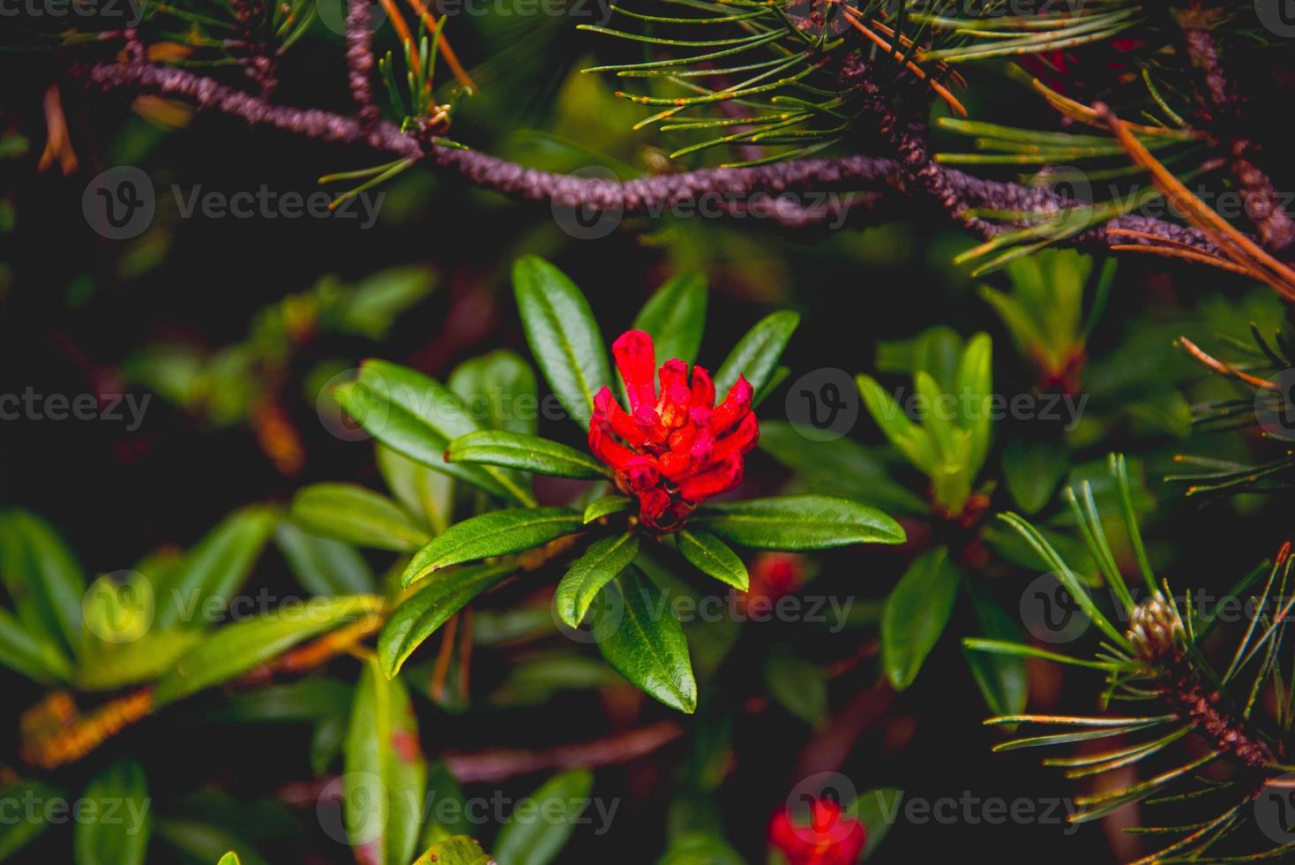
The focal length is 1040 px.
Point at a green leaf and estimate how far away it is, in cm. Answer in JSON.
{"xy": [257, 643], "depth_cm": 17.7}
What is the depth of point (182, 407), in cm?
25.5
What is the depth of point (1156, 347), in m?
0.202
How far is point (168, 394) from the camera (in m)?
0.255
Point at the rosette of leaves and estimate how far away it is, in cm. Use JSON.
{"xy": [595, 505], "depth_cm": 14.0}
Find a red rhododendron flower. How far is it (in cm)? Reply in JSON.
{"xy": [669, 434], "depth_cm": 13.9}
